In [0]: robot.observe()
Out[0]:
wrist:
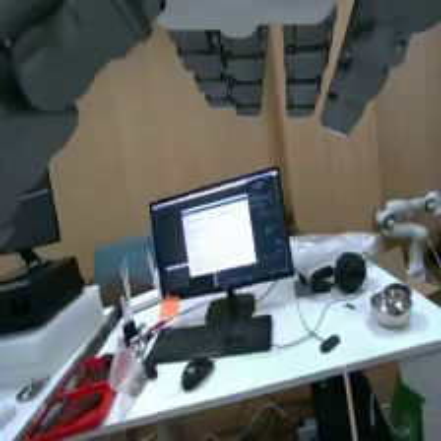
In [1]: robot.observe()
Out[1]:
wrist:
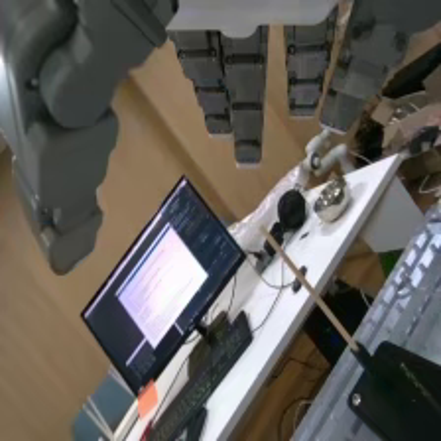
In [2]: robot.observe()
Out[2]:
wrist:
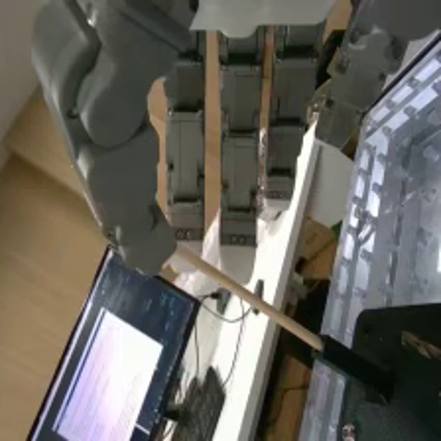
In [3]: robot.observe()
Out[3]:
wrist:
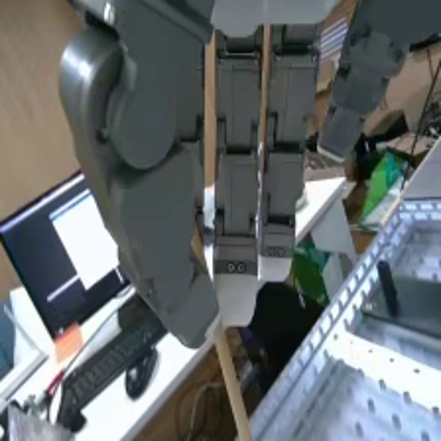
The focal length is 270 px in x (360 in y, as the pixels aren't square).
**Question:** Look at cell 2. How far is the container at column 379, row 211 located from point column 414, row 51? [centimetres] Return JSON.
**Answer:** {"result_cm": 13.1}

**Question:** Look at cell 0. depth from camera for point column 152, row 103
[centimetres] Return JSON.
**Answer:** {"result_cm": 269.3}

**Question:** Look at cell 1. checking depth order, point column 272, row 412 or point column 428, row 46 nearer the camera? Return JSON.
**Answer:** {"result": "point column 272, row 412"}

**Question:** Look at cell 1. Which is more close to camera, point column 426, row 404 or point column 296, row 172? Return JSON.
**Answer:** {"result": "point column 426, row 404"}

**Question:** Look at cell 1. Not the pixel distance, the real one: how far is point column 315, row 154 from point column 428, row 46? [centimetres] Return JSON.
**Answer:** {"result_cm": 117.2}

